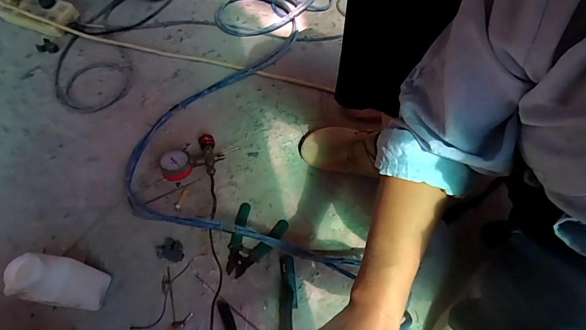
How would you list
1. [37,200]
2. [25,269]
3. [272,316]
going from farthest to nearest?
[37,200], [272,316], [25,269]

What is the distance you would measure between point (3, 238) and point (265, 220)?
0.473m

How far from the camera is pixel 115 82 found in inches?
30.66

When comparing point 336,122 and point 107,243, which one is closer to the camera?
point 107,243

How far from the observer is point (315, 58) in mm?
847

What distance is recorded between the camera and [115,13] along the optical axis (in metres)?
0.878

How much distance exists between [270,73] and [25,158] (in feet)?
1.834

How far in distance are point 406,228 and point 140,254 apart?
47.3cm

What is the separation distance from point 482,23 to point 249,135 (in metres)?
0.560

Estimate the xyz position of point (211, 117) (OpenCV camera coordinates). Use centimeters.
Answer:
(-18.3, -10.7, 73.7)

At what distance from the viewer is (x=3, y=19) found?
841mm

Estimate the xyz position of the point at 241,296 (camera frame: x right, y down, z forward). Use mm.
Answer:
(-88, 223, 557)

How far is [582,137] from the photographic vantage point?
21.9 centimetres

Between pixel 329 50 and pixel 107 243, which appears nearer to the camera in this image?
pixel 107 243

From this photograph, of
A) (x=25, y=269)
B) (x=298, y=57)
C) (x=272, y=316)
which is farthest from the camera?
(x=298, y=57)

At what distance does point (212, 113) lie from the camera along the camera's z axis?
2.435ft

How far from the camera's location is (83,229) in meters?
0.600

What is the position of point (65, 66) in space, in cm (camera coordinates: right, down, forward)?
(-55.4, -24.0, 79.9)

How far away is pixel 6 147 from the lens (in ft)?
2.272

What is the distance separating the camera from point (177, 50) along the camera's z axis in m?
0.837

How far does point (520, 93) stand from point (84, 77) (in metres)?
0.875

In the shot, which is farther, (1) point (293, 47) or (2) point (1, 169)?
(1) point (293, 47)

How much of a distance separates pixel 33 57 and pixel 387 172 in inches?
35.66
